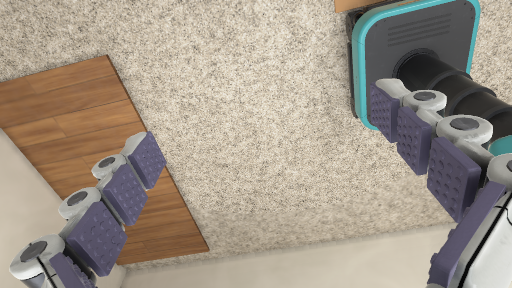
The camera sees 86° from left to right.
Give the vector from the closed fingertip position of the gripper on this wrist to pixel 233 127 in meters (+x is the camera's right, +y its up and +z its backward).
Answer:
(-0.135, 0.087, -1.474)

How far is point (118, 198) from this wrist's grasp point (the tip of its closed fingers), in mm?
76

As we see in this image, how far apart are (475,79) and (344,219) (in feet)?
3.902

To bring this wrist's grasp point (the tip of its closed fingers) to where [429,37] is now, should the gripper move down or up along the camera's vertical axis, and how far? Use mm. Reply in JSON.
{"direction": "up", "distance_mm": 423}

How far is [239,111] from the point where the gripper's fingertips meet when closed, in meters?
1.432

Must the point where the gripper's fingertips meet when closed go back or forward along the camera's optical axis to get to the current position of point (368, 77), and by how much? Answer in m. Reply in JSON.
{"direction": "forward", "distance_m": 1.063}

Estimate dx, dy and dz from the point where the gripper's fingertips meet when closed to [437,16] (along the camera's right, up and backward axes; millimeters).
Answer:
(708, 489, -928)

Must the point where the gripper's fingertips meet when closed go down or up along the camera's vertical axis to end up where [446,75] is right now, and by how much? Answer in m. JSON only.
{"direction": "up", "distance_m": 0.227}

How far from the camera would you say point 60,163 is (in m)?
1.738

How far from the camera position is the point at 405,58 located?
1.161 meters

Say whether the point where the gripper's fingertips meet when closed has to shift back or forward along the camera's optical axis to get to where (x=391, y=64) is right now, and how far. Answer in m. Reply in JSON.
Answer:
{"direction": "forward", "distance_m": 1.032}

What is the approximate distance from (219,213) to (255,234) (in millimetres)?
350

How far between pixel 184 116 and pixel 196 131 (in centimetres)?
11.5

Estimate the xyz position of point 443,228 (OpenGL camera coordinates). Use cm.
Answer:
(139.2, -62.7, -204.6)

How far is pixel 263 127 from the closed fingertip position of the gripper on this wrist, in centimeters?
147.7

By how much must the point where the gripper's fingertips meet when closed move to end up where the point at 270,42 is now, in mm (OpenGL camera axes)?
(70, 492, -1213)

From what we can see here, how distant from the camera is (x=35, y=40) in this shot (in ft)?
4.459

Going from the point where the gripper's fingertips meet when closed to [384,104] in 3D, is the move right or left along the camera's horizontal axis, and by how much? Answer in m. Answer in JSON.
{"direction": "right", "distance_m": 0.055}

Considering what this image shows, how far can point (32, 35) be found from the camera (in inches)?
53.01

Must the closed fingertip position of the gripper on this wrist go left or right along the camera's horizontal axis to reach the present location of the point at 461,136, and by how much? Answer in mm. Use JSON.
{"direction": "right", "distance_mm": 62}
